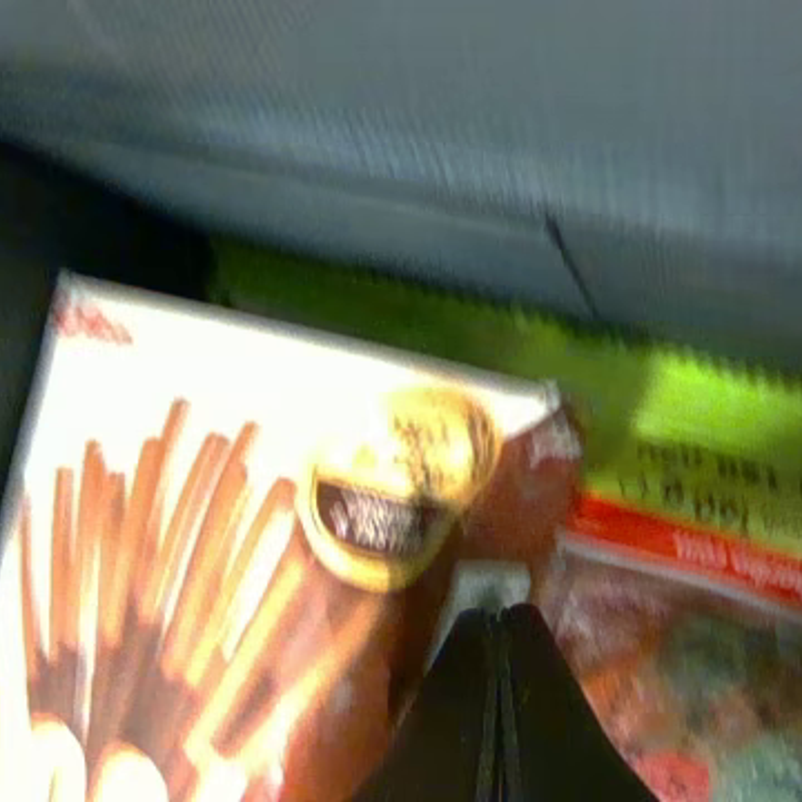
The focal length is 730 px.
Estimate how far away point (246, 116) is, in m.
0.07
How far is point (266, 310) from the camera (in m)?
0.13
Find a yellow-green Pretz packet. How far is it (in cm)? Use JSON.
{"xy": [765, 486], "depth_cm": 11.2}
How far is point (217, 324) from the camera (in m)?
0.10
